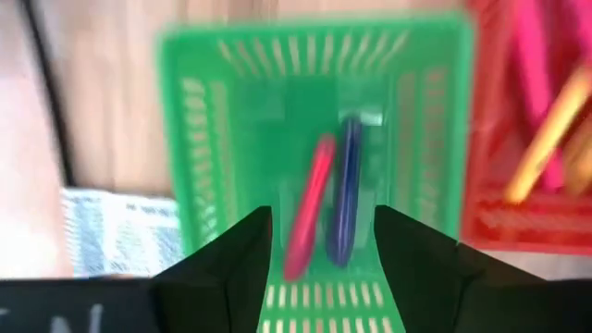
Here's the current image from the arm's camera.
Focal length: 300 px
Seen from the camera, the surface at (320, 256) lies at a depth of 0.183 m.
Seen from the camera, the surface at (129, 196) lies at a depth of 0.178 m.
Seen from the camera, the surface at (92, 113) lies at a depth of 0.171 m.
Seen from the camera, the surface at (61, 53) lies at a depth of 0.164 m.
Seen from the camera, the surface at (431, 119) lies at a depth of 0.129 m.
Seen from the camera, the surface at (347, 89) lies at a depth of 0.162 m.
